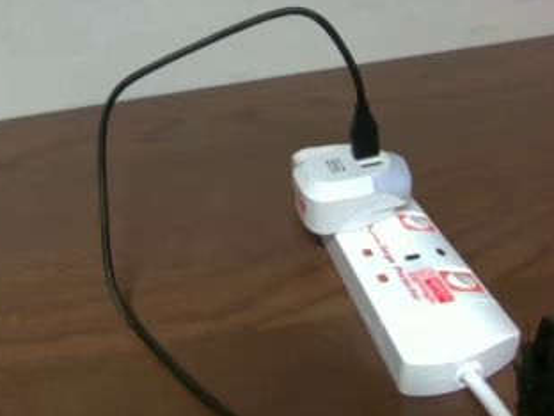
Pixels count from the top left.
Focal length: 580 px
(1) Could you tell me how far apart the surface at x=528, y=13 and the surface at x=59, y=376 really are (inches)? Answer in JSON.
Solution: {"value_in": 23.6}
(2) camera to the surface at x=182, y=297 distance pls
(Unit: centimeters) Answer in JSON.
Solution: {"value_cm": 34.8}
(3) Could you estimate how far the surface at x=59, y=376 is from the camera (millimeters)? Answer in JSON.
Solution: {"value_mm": 302}
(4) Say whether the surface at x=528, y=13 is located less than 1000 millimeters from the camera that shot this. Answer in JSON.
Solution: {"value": true}
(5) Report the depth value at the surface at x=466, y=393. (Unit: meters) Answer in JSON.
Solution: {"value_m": 0.286}
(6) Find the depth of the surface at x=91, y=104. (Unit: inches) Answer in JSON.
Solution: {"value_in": 22.9}
